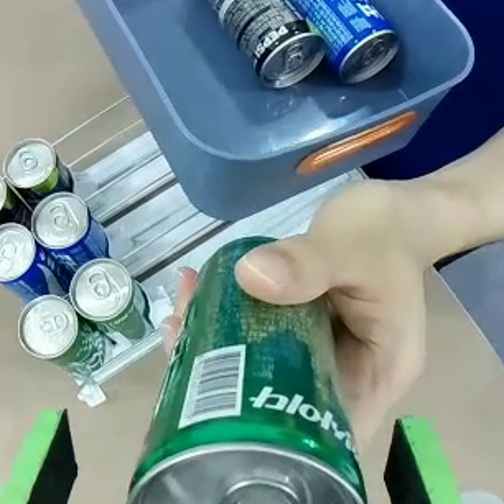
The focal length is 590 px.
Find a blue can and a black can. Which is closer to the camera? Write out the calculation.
Blue can: pixel (74, 238), depth ≈ 48.8 cm
Black can: pixel (272, 33), depth ≈ 36.6 cm
Comparison: 36.6 < 48.8
Answer: black can
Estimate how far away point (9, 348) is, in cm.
60.5
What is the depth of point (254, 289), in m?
0.190
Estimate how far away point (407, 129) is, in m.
0.359
